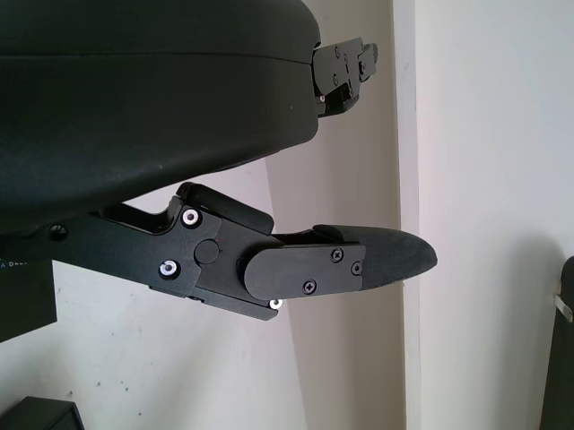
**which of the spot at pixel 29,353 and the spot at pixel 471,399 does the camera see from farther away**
spot at pixel 471,399

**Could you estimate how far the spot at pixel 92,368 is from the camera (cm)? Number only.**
27.0

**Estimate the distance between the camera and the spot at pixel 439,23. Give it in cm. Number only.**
42.1

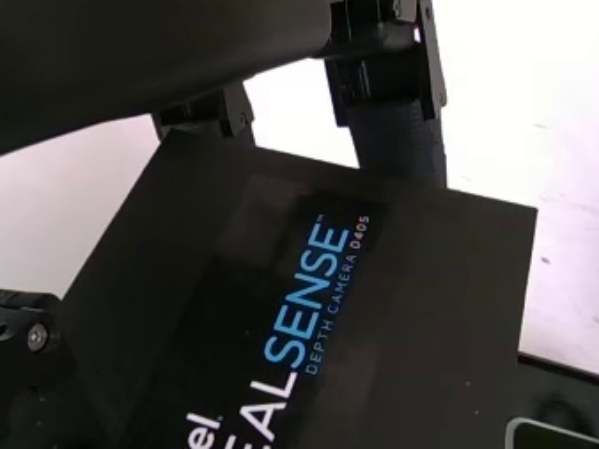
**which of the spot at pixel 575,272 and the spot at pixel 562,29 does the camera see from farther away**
spot at pixel 562,29

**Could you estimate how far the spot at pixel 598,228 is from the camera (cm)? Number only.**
33.4

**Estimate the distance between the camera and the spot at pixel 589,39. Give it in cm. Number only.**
38.0

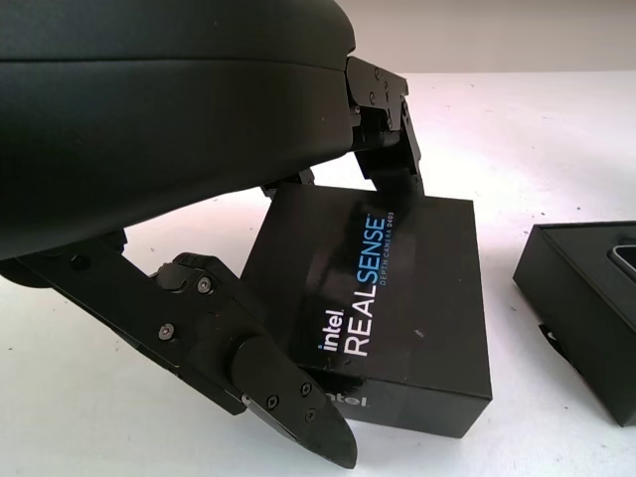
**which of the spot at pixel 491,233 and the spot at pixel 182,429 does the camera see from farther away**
spot at pixel 491,233

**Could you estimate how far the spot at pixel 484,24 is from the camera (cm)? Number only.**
48.0

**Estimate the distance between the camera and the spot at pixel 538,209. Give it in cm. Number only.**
28.8

